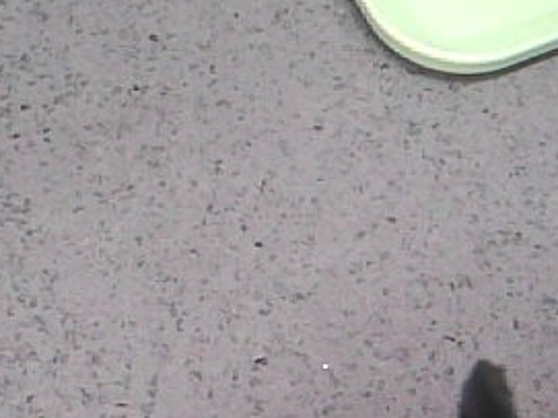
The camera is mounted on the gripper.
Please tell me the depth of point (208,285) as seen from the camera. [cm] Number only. 30.2
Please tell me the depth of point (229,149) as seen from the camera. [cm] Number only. 32.8
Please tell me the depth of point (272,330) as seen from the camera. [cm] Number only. 29.5
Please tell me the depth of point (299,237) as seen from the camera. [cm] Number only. 31.1
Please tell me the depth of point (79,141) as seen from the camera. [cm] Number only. 32.8
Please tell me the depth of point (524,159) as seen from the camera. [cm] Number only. 32.7
